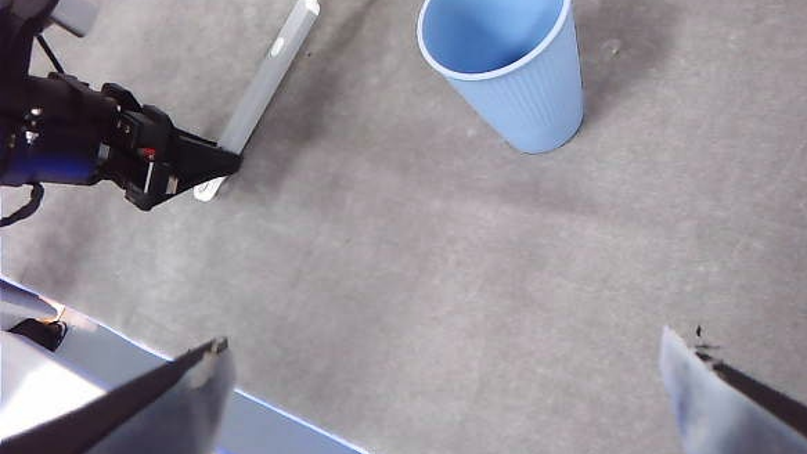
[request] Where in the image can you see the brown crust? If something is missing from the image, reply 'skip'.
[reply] skip
[request] does the gripper need to shift right to line up with the cup at x=505, y=43
(yes/no)
If something is missing from the image, reply 'skip'.
[reply] Yes.
